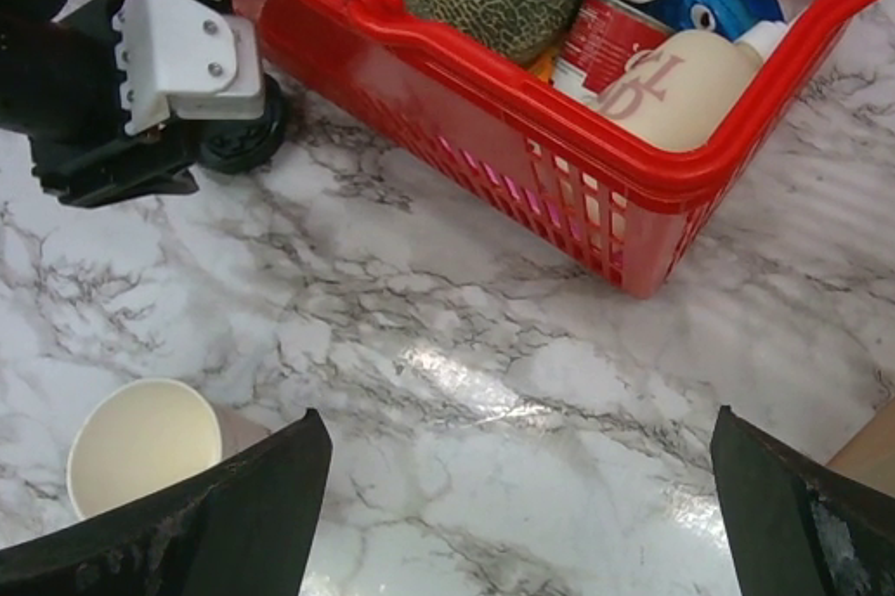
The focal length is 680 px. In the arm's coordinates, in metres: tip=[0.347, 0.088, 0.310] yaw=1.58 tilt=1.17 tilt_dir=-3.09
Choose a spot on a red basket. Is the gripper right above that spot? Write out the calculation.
Red basket: pixel (462, 132)
Where the gripper would land: (585, 512)
Error right in the picture ~ -0.052 m
Error up in the picture ~ 0.184 m
Picture right, in the arm's axes = (cos(yaw), sin(yaw)) = (cos(1.58), sin(1.58)) = (-0.009, 1.000)
Picture up, in the arm's axes = (-sin(yaw), cos(yaw)) = (-1.000, -0.009)
Move = error right * picture right + error up * picture up = -0.052 * (-0.009, 1.000) + 0.184 * (-1.000, -0.009) = (-0.184, -0.054) m
Goal = tip + move = (0.347, 0.088) + (-0.184, -0.054) = (0.163, 0.034) m
Distance to move = sqrt((-0.184)**2 + (-0.054)**2) = 0.192 m
Lined up (within 0.02 m)? 0.192 >= 0.02, so no
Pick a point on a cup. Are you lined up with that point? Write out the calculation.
Cup: pixel (153, 435)
Where the gripper would land: (585, 512)
Error right in the picture ~ -0.237 m
Error up in the picture ~ 0.039 m
Picture right, in the arm's axes = (cos(yaw), sin(yaw)) = (cos(1.58), sin(1.58)) = (-0.009, 1.000)
Picture up, in the arm's axes = (-sin(yaw), cos(yaw)) = (-1.000, -0.009)
Move = error right * picture right + error up * picture up = -0.237 * (-0.009, 1.000) + 0.039 * (-1.000, -0.009) = (-0.037, -0.237) m
Goal = tip + move = (0.347, 0.088) + (-0.037, -0.237) = (0.310, -0.149) m
Distance to move = sqrt((-0.037)**2 + (-0.237)**2) = 0.240 m
Lined up (within 0.02 m)? 0.240 >= 0.02, so no
